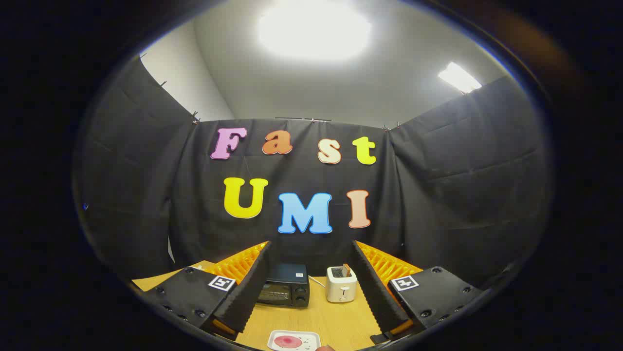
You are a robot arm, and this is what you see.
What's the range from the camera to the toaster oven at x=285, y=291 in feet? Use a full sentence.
The toaster oven at x=285, y=291 appears at a camera distance of 1.5 ft.
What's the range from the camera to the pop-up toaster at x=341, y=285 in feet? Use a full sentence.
The pop-up toaster at x=341, y=285 appears at a camera distance of 1.7 ft.
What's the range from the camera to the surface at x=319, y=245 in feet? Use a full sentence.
The surface at x=319, y=245 appears at a camera distance of 3.2 ft.
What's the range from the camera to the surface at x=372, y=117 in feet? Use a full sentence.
The surface at x=372, y=117 appears at a camera distance of 7.3 ft.
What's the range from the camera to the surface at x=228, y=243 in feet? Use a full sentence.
The surface at x=228, y=243 appears at a camera distance of 2.9 ft.
